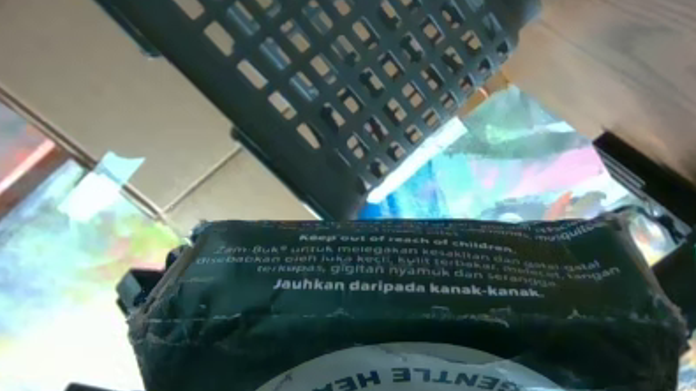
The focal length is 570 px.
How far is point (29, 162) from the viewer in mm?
904

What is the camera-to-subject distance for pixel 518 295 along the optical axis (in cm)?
6.7

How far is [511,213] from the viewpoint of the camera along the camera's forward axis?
108.6cm

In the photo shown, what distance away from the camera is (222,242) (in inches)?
3.10

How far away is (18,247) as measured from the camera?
3.186 ft

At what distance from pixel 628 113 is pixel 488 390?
1.679ft

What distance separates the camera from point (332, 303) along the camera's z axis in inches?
2.62

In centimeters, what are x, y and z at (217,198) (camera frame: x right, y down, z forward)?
(-21.6, 0.5, 98.0)

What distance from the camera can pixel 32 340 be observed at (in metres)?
1.06

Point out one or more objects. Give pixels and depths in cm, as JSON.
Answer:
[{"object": "packet", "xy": [397, 356], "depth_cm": 6.5}, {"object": "basket", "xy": [326, 39], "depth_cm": 47.1}]

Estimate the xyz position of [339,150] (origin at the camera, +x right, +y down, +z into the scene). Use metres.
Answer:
(-0.007, -0.040, 0.518)

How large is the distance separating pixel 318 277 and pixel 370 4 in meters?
0.43

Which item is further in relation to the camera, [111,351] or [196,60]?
[111,351]

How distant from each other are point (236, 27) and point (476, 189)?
695 millimetres

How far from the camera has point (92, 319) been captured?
106.2 centimetres

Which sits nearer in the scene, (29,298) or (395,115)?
(395,115)

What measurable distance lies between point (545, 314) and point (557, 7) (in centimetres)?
48.3

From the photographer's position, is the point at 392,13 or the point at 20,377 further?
the point at 20,377
